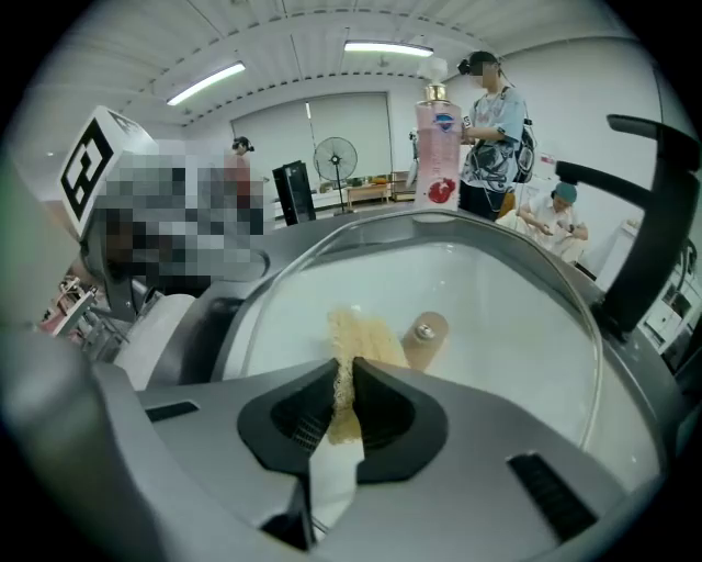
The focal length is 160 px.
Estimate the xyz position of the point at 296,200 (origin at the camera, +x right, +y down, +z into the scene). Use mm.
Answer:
(-784, -1094, 2135)

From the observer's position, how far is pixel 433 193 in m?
0.218

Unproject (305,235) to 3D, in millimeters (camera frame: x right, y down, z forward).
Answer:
(-87, -79, 295)

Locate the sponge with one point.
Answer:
[355,334]

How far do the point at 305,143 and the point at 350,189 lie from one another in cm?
150.5

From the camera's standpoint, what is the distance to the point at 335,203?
12.622ft

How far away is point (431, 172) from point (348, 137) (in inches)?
164.11

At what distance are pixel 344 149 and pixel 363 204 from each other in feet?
4.499

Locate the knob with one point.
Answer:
(426, 332)

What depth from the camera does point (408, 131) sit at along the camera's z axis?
2.919 m

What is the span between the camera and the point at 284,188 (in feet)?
7.043

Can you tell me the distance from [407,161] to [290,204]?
2.964 meters

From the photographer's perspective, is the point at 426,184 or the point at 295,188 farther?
the point at 295,188

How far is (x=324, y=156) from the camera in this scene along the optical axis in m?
2.597

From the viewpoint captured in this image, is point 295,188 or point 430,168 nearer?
point 430,168

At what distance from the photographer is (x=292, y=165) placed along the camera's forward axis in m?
1.841

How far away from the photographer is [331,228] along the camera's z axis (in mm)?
297

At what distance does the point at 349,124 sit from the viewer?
9.502 feet
